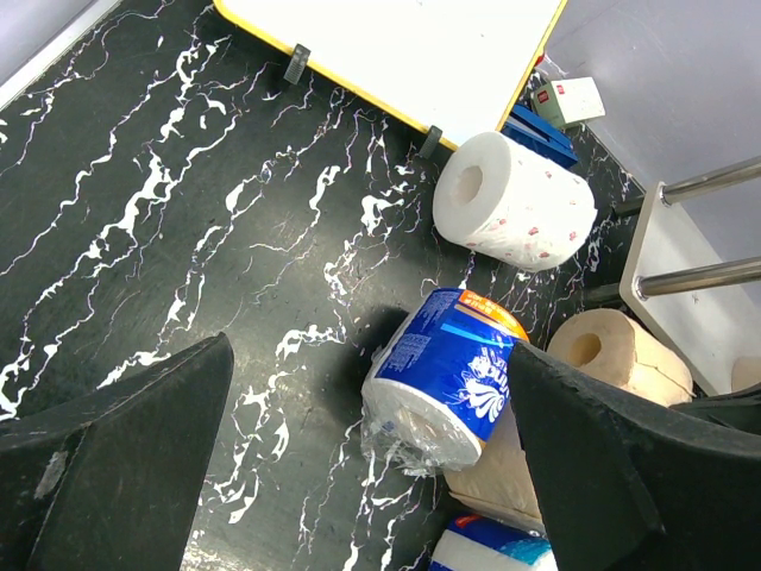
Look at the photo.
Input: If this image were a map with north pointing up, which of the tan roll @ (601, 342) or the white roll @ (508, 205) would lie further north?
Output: the white roll
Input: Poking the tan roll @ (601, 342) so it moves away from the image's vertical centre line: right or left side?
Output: left
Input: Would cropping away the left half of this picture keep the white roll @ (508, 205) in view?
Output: yes
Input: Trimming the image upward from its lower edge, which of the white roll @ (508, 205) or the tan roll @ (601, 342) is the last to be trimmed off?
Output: the white roll
